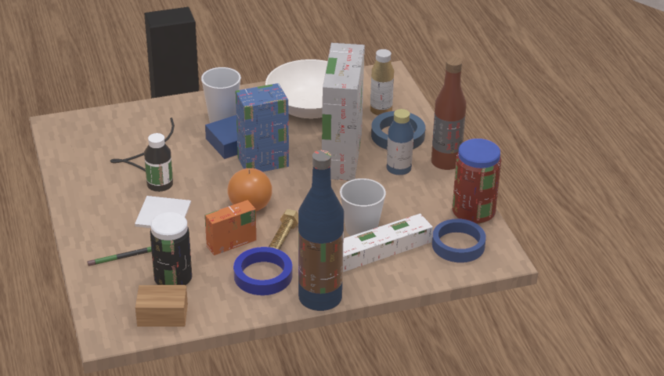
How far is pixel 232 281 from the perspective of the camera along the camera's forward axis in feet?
7.702

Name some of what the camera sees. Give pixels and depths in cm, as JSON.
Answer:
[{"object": "block", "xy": [161, 305], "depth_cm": 223.0}, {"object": "bottle", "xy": [158, 164], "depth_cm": 251.2}]

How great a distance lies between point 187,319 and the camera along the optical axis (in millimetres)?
2268

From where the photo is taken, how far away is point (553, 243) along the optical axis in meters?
3.865

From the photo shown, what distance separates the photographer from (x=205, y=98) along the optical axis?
2695 mm

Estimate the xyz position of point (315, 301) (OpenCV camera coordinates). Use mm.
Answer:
(-29, 194, 2279)

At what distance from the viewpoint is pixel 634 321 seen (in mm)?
3605

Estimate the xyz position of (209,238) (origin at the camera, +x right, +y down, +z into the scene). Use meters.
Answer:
(-0.220, 0.091, 2.395)

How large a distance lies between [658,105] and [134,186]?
7.877ft

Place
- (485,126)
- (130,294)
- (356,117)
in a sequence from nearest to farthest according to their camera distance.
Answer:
(130,294), (356,117), (485,126)

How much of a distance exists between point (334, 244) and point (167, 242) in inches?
11.32

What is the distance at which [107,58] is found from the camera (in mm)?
4635

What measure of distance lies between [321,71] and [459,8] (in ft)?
7.250

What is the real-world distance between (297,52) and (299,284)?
2477 millimetres

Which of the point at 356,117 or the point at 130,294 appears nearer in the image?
the point at 130,294

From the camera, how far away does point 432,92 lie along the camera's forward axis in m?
4.488

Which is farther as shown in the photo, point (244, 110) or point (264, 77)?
point (264, 77)

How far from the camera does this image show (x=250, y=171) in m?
2.476
